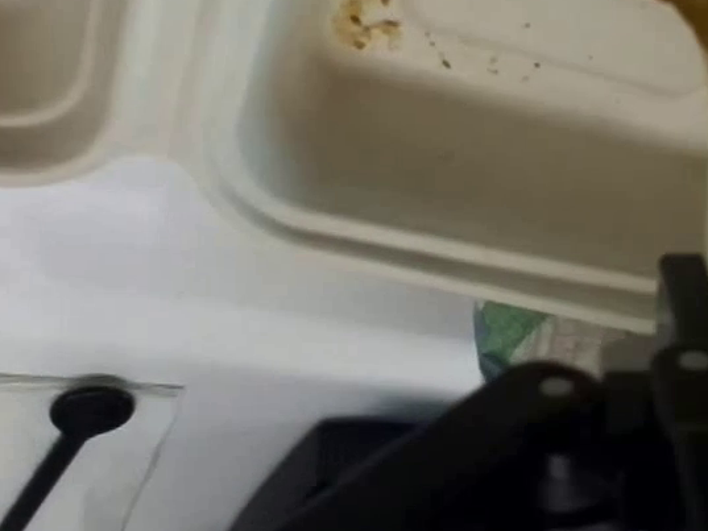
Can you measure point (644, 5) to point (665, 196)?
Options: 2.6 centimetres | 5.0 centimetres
5.0 centimetres
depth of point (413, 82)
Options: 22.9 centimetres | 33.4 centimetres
22.9 centimetres
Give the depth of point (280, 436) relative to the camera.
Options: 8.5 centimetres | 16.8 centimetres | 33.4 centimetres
33.4 centimetres
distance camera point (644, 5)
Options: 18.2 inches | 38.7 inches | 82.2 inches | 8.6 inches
8.6 inches
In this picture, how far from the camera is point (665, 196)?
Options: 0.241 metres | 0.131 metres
0.241 metres
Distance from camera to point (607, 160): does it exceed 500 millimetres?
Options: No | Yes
No
